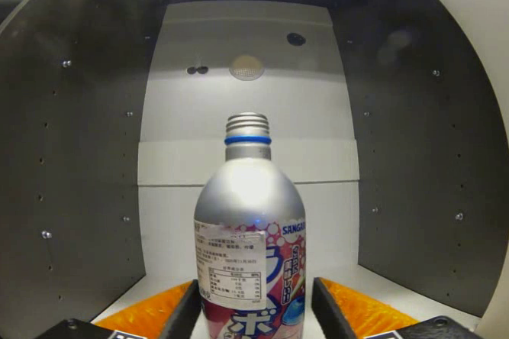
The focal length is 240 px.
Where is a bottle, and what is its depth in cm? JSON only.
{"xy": [250, 215], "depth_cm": 10.6}
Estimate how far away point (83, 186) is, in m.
0.19
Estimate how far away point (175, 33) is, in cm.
36.4
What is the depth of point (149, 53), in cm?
33.8
